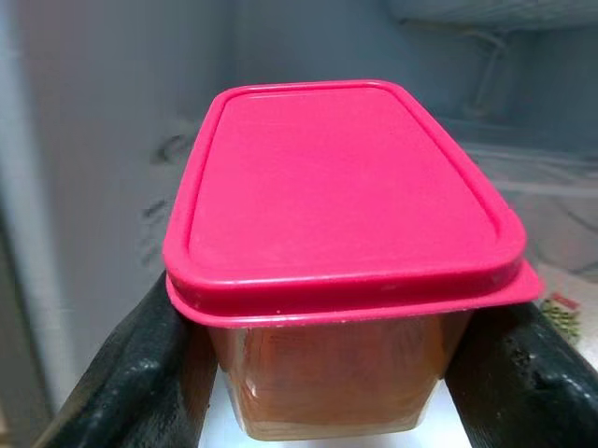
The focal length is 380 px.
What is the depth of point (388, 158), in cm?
8.3
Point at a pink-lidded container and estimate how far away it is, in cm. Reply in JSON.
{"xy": [337, 240], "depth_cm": 6.3}
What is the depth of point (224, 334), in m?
0.064
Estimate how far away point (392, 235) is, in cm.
6.4
